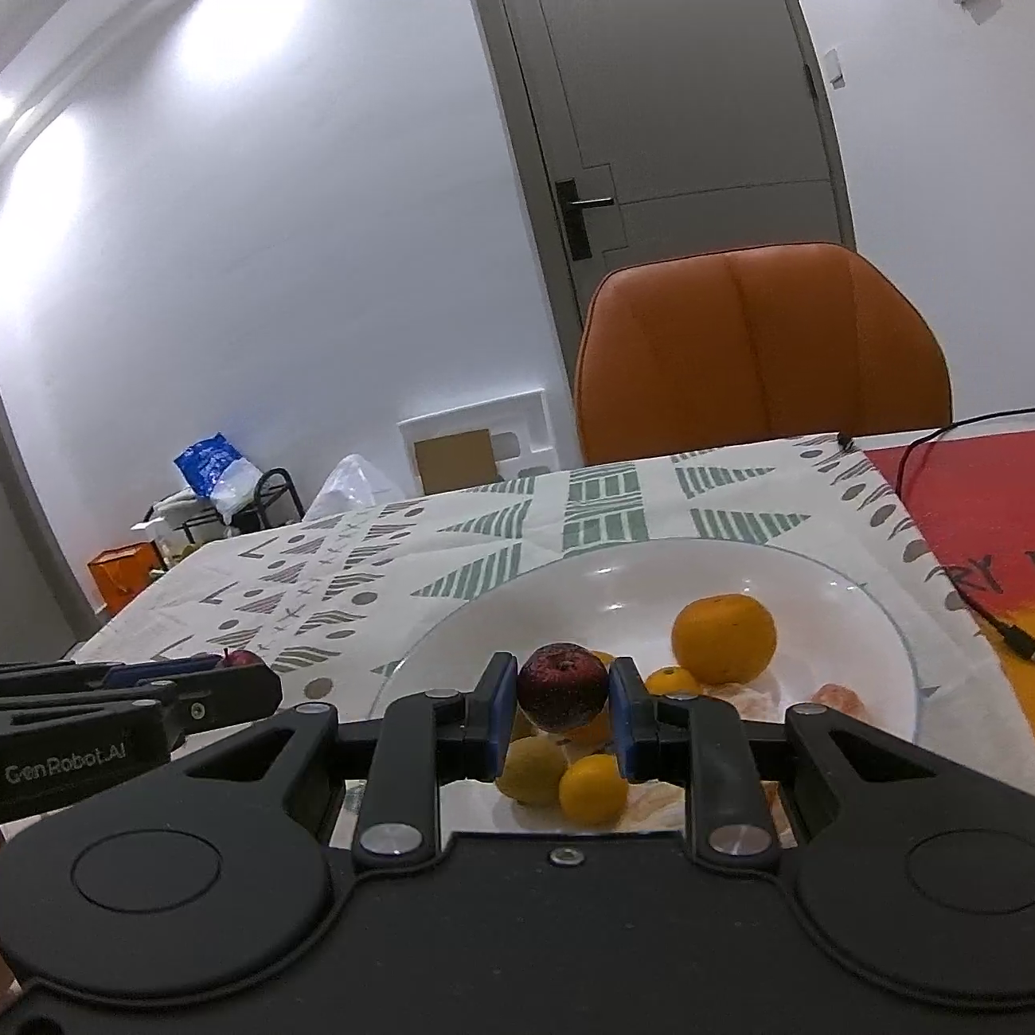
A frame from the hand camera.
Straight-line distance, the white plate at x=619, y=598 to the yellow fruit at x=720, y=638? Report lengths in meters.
about 0.07 meters

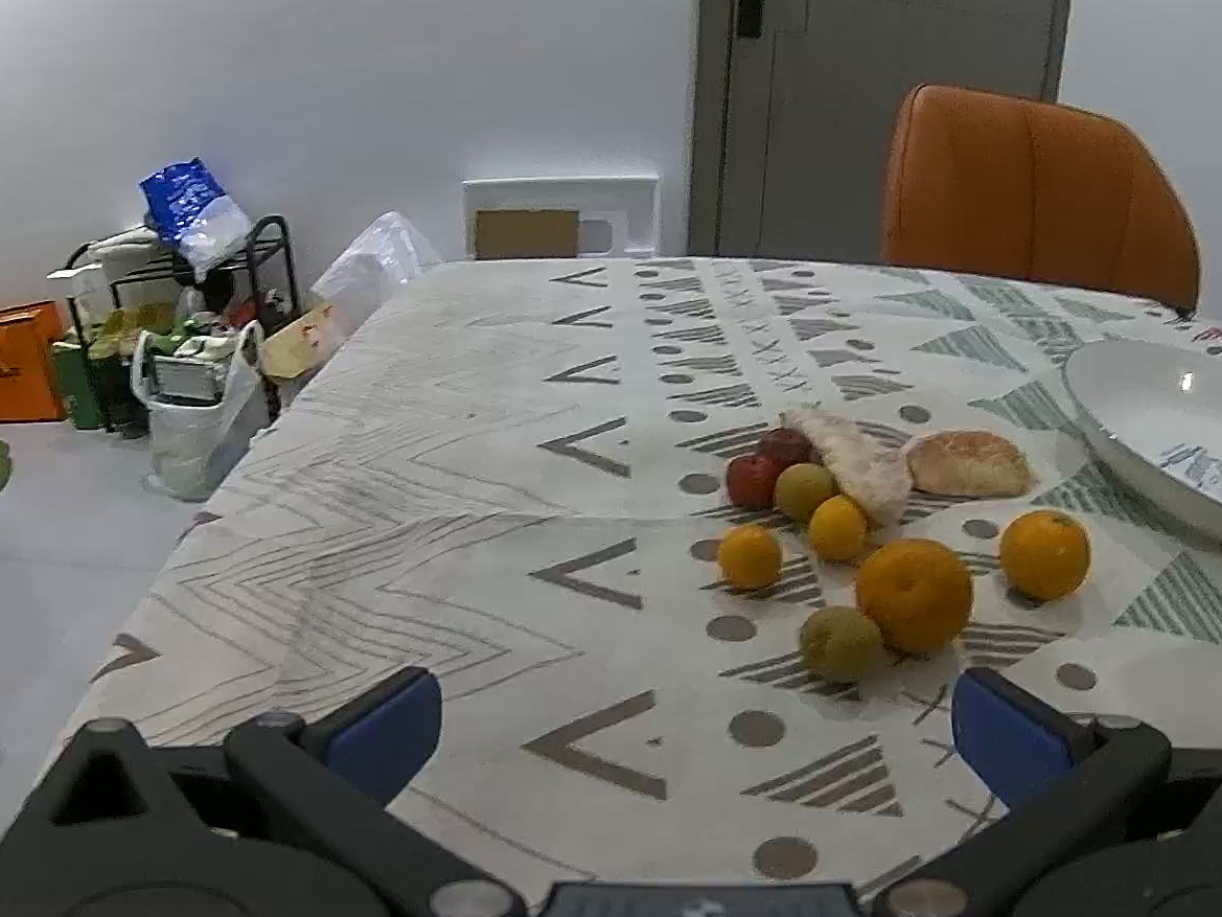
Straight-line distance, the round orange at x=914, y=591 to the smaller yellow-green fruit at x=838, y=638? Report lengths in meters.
about 0.03 meters

